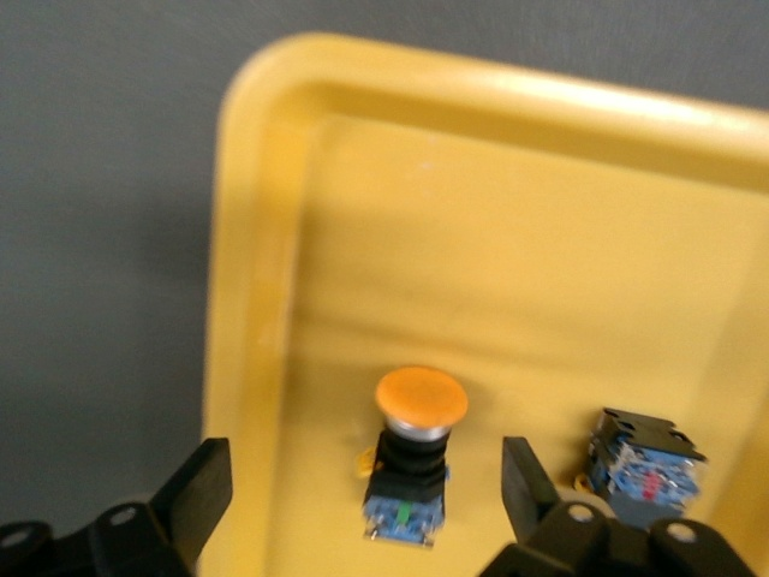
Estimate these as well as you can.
[request] Is the horizontal gap from the yellow tray @ (548, 239) to the right edge bigger than half the image width?
[reply] no
[request] Using clock directions with 12 straight ahead, is the yellow tray @ (548, 239) nearer 9 o'clock or 3 o'clock for someone behind the camera facing the same way?
[reply] 3 o'clock
